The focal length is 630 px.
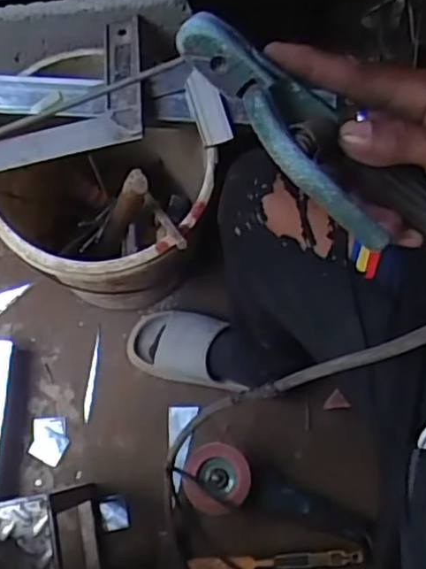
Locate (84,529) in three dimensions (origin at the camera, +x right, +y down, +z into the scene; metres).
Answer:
(-0.204, 0.389, 1.000)

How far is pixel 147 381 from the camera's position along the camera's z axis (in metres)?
1.04

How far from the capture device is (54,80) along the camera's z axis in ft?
2.55

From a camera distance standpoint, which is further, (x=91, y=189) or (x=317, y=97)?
(x=91, y=189)

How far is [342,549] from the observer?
3.231 feet

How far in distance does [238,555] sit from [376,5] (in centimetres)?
105.4

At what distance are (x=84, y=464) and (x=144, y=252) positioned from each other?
1.456ft

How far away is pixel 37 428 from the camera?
1033 millimetres

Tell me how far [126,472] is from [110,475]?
0.086 ft

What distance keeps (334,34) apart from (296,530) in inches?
36.58

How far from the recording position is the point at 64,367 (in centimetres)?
106.7

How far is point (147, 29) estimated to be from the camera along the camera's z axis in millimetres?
832

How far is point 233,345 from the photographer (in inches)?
39.56

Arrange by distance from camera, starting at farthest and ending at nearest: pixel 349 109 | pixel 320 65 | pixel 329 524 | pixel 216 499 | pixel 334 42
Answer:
pixel 334 42 > pixel 329 524 > pixel 216 499 > pixel 349 109 > pixel 320 65

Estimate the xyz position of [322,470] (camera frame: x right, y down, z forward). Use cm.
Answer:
(17.6, 30.0, 102.9)

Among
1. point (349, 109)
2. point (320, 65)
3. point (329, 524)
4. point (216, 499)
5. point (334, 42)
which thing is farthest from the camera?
point (334, 42)

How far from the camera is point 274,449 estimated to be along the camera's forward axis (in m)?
1.03

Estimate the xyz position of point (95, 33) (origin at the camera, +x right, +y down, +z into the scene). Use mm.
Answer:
(-155, -329, 823)

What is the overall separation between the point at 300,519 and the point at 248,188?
63.4 centimetres

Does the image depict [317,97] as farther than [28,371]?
No

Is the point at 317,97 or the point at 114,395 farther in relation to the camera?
the point at 114,395

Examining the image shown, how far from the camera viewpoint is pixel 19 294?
109.8cm

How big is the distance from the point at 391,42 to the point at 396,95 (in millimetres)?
1084
